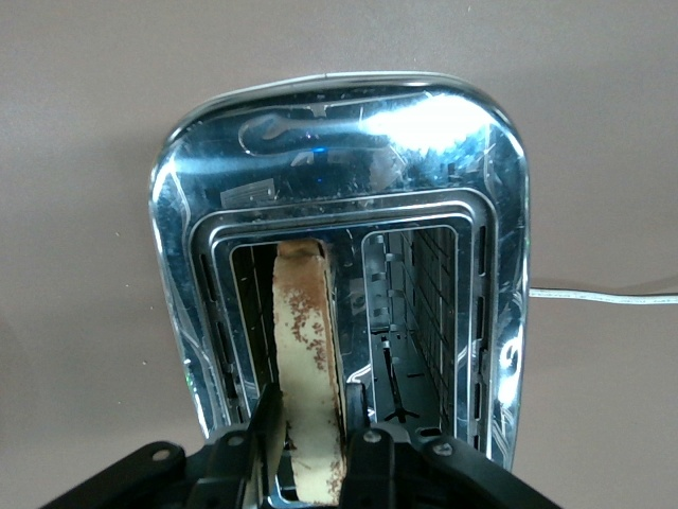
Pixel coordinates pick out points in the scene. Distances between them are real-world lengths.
Quick check: how far is the spot at pixel (461, 100) from the spot at pixel (354, 55)?
Answer: 18.6 centimetres
Compute the norm of the vector from the spot at pixel (459, 22) to the spot at pixel (571, 84).
Answer: 9.9 centimetres
Please report the distance between the lens and the spot at pixel (461, 100).
Answer: 13.9 centimetres
Find the distance between the spot at pixel (525, 58) and the camera.
Answer: 30.1 centimetres
Does the spot at pixel (528, 88) fall at a range of less than 55 centimetres from the camera?
Answer: yes
What is the depth value of the spot at pixel (354, 55)?
Answer: 29.7 centimetres
is the camera less than 20 centimetres away from the spot at pixel (216, 220)
Answer: yes
